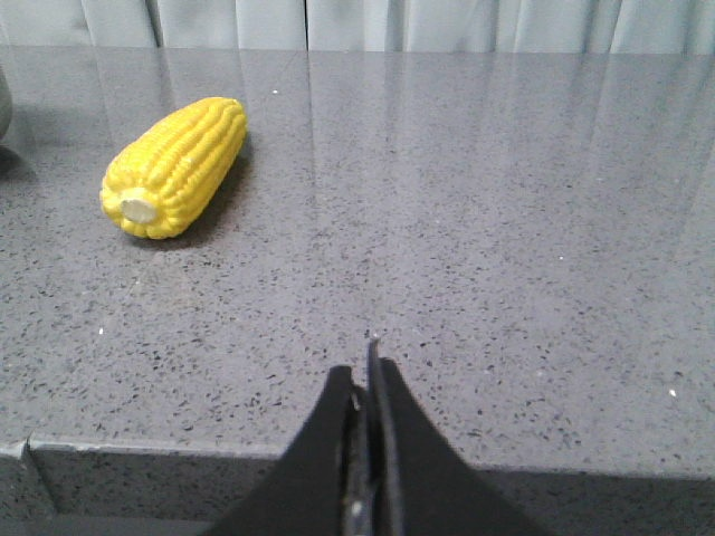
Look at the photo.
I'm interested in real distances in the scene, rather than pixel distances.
<question>What's the straight distance from the spot at pixel (498, 419) over to the spot at pixel (247, 352)?</question>
<answer>0.099 m</answer>
<question>For the spot at pixel (130, 159) and the spot at pixel (247, 352), whose distance to the camera is larger?</question>
<answer>The spot at pixel (130, 159)</answer>
<question>Depth to the spot at pixel (21, 511), please.</question>
<answer>0.191 m</answer>
<question>How far away from the viewer does the spot at pixel (618, 415) sit?</question>
<answer>0.195 m</answer>
<question>I'd like the distance from the camera to the spot at pixel (225, 114).</question>
<answer>0.360 m</answer>
<question>which of the spot at pixel (240, 98) and the spot at pixel (498, 419) does the camera see from farther away</question>
<answer>The spot at pixel (240, 98)</answer>
